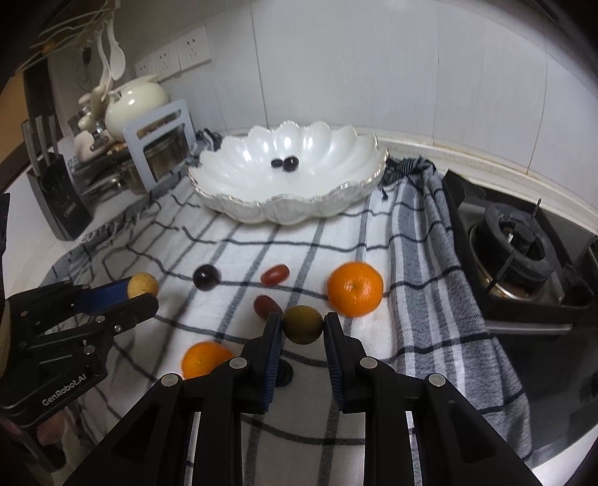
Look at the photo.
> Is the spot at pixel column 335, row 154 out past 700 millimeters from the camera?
No.
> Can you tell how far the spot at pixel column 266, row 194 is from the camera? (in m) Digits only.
0.333
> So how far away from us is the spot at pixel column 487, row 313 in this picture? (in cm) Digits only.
13.6
